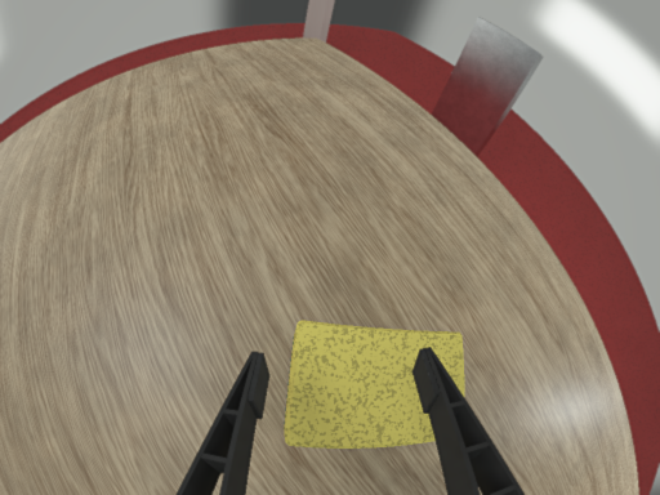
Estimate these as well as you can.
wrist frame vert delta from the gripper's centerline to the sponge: down: 3 centimetres
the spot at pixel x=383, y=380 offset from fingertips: right: 2 centimetres; down: 4 centimetres; forward: 1 centimetre
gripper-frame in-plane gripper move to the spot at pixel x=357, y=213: right: 2 centimetres; up: 1 centimetre
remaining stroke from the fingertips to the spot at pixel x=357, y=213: 15 centimetres
